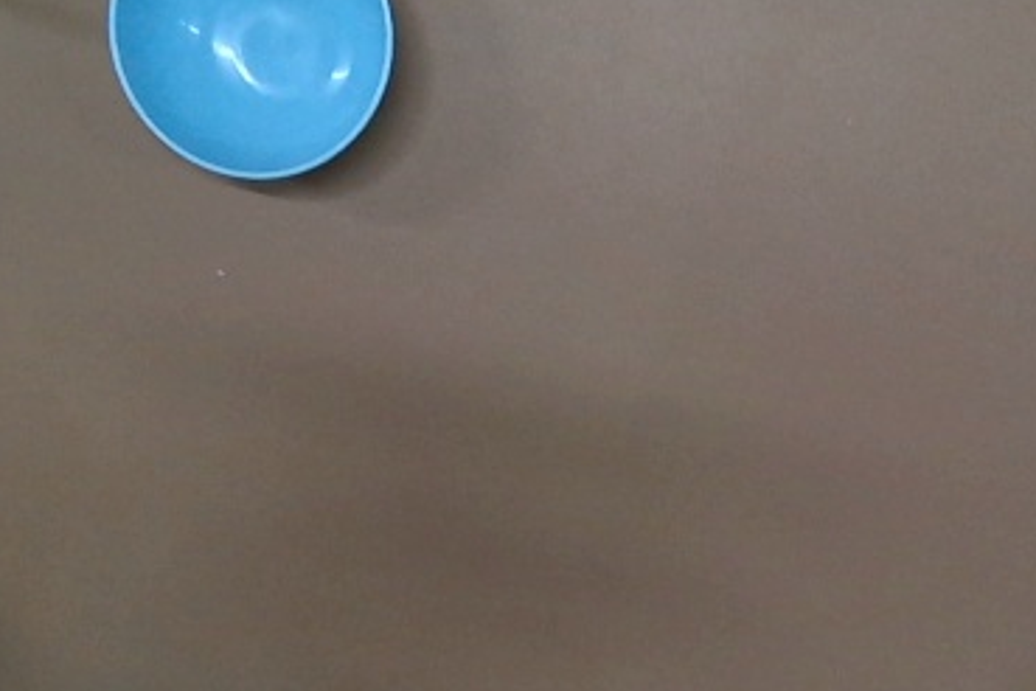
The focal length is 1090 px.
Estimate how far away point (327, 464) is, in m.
0.60
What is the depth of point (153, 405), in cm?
59.8
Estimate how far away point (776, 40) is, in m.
0.56
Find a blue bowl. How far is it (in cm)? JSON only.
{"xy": [251, 12], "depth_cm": 54.3}
